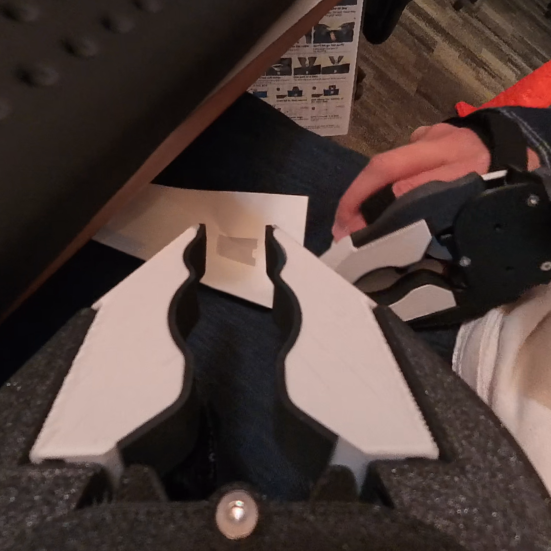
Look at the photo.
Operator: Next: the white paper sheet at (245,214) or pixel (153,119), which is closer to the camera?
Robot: pixel (153,119)
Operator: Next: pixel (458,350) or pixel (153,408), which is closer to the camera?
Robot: pixel (153,408)
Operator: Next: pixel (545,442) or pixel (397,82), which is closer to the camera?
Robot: pixel (545,442)
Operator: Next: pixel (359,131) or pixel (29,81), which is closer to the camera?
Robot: pixel (29,81)
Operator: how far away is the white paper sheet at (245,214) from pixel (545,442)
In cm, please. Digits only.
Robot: 20.3
